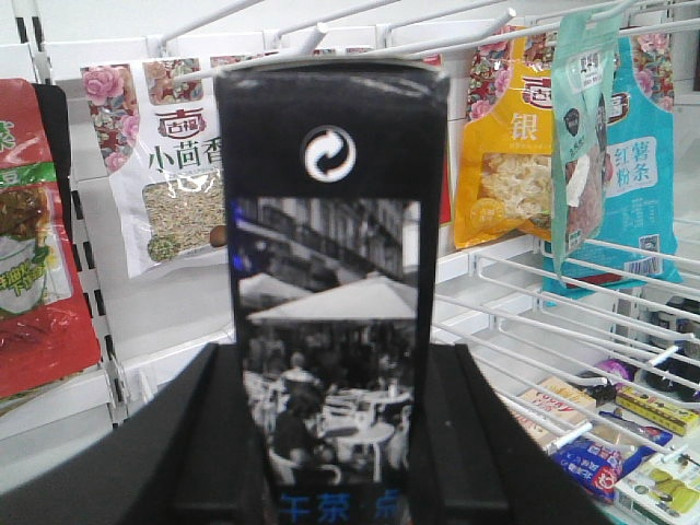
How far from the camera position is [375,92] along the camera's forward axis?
7.2cm

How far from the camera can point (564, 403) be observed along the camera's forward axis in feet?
2.843

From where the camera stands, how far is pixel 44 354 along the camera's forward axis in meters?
0.405

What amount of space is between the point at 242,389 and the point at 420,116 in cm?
5.5

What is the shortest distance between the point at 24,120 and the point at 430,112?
39.5 centimetres

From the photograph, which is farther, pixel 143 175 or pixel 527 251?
pixel 527 251

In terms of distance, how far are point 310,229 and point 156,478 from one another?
0.037 m

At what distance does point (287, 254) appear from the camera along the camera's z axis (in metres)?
0.076

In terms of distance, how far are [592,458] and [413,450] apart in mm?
852

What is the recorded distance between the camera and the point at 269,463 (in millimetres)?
89

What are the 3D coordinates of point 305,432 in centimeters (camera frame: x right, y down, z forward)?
(-0.5, 3.1, 8.7)

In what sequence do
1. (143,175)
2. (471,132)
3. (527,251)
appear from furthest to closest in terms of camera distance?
(527,251)
(471,132)
(143,175)

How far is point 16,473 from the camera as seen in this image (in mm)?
503

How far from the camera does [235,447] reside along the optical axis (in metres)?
0.080

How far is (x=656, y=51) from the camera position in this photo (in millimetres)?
720

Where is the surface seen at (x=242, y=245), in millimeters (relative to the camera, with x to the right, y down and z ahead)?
(-13, 1, 76)

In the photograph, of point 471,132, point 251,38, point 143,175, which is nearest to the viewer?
point 143,175

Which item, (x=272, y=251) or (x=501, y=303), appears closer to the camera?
(x=272, y=251)

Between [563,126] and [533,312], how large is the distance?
0.575 m

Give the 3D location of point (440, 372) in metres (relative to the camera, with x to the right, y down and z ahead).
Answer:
(0.019, 0.024, 0.097)

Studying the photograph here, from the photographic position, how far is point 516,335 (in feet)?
2.874

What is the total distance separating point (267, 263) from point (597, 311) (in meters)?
1.050

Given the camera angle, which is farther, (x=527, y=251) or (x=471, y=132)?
(x=527, y=251)
